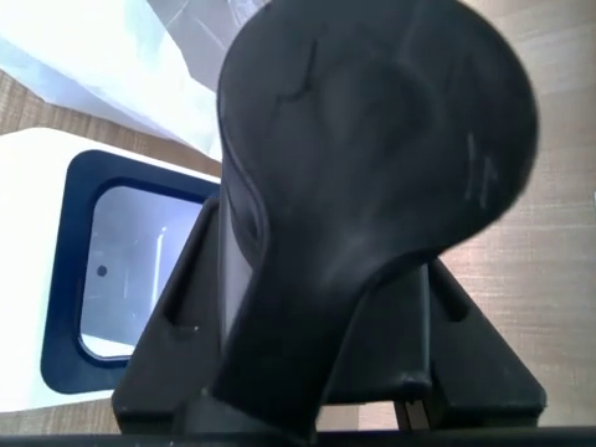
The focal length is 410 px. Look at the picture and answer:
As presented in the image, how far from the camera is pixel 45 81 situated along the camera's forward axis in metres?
0.17

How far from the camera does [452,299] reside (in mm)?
89

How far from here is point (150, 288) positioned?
0.529ft

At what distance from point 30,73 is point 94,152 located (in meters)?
0.06

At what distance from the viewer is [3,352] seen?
12.2 centimetres

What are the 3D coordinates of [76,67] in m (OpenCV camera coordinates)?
(-0.081, -0.057, 0.140)

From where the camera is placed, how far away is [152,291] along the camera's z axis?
0.531ft

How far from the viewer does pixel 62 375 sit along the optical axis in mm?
130

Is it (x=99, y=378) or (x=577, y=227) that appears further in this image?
(x=577, y=227)

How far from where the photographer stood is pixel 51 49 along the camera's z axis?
5.29 inches

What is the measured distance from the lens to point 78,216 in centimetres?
13.7

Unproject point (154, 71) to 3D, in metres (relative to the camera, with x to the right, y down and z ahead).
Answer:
(-0.054, -0.058, 0.149)

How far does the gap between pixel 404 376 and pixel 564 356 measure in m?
0.38

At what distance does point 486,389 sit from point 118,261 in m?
0.13

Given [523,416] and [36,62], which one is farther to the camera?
[36,62]

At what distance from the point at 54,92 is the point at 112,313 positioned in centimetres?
10.5

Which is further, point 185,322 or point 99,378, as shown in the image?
point 99,378
